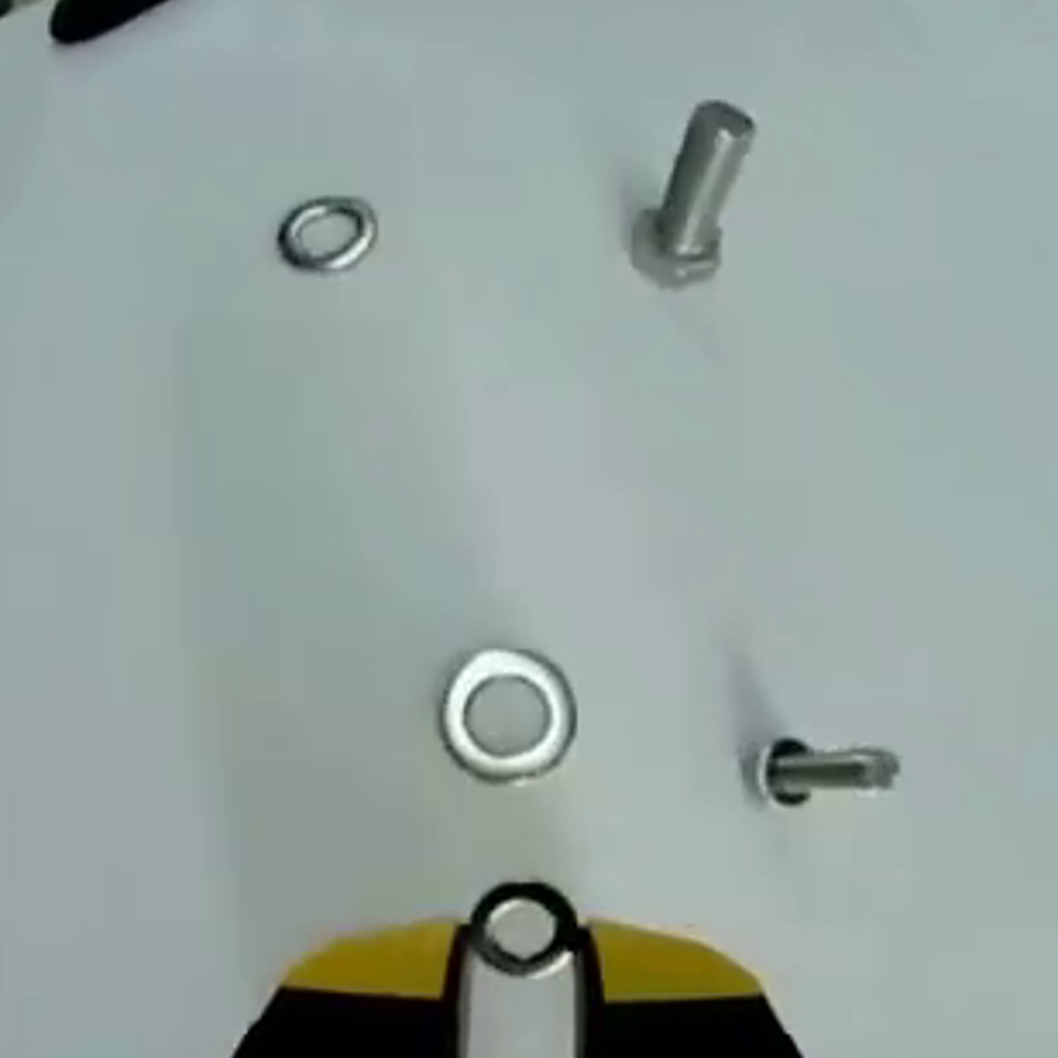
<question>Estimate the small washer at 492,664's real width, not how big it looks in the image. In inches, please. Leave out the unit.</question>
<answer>1.3</answer>
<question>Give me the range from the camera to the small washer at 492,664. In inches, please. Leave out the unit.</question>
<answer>7.6</answer>
